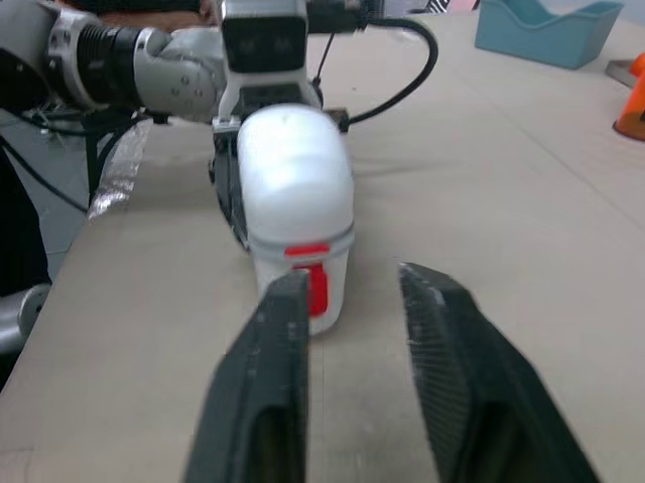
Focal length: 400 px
Need to know the nearer one: point x=120, y=360 or the white soap case located at x=295, y=200. -> the white soap case located at x=295, y=200
How far off is point x=408, y=201 from whoever took this picture in millimeters? -> 292 mm
How far from the camera would you say point x=94, y=425 is in millimeters? -> 172 mm
